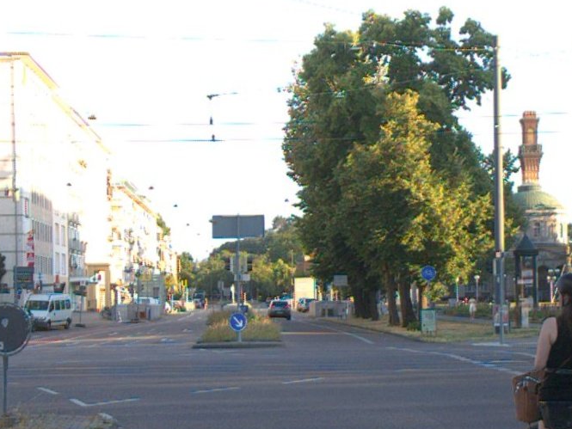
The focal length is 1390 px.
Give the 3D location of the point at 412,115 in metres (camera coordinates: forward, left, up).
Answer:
(66.39, -5.98, 4.46)

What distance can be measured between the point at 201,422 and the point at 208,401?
137 inches

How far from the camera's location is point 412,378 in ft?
89.0

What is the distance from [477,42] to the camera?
243 ft

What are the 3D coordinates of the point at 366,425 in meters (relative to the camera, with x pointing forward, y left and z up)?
(18.15, -1.07, -2.65)

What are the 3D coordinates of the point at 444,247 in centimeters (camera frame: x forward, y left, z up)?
(6487, -738, -145)

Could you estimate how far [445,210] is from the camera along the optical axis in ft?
211

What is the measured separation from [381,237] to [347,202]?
2.36 m

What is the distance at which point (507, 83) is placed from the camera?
7485cm

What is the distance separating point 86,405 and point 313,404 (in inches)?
141

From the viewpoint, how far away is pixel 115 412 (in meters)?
20.1

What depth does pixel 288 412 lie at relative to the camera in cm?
2021

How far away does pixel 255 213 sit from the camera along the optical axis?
53144mm

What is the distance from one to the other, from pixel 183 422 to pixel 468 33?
193 feet

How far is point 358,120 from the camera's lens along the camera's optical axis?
252 ft

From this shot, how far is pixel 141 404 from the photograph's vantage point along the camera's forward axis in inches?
853
